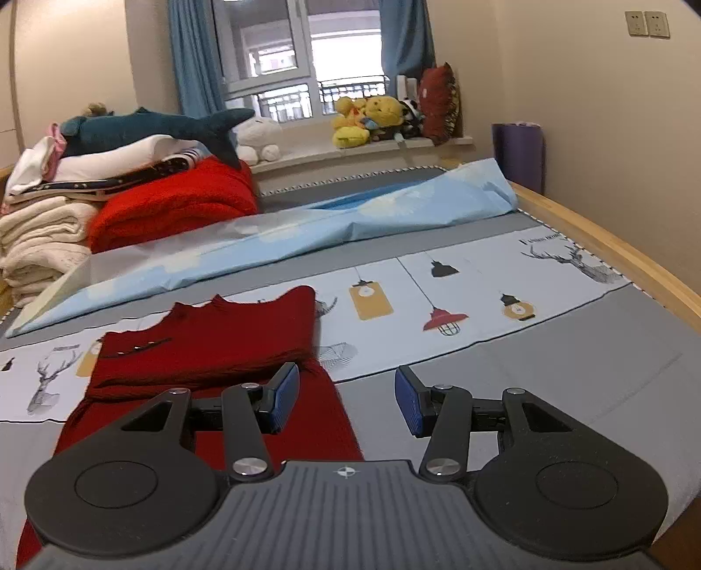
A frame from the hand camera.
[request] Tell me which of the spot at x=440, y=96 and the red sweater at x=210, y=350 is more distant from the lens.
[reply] spot at x=440, y=96
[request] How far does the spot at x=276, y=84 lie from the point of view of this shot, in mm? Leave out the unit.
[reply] 1725
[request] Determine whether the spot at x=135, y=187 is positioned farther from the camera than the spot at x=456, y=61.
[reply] no
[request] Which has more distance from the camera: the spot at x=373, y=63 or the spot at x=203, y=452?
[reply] spot at x=373, y=63
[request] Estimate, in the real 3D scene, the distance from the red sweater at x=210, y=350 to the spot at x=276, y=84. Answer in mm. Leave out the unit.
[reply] 1911
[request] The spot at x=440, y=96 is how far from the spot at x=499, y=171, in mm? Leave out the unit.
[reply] 577
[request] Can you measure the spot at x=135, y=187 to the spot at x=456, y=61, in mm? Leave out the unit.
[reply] 1319
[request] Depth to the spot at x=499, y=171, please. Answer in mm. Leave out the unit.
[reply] 817
